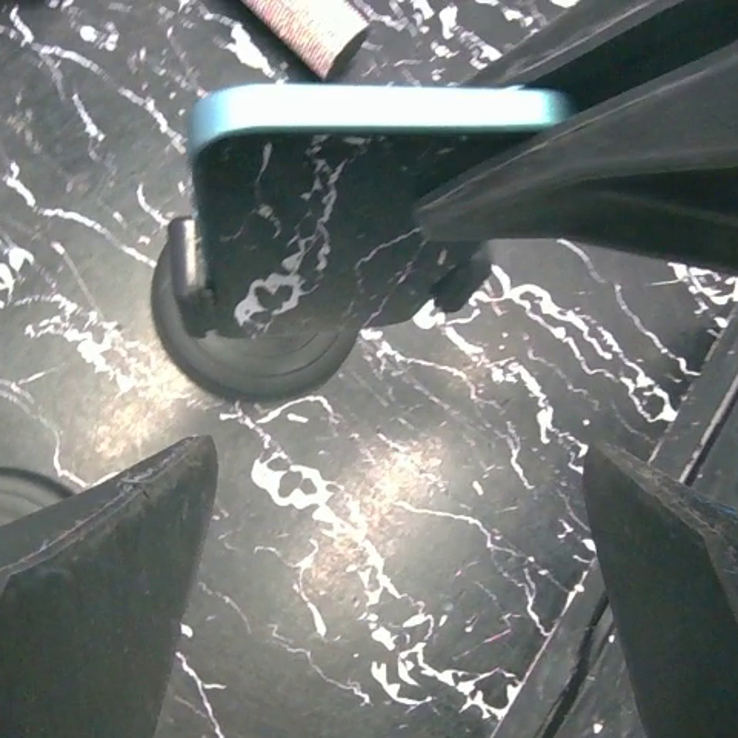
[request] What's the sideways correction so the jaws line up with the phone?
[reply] Best guess: 1.3 centimeters to the left.
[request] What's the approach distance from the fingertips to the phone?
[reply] 1.8 centimeters forward.
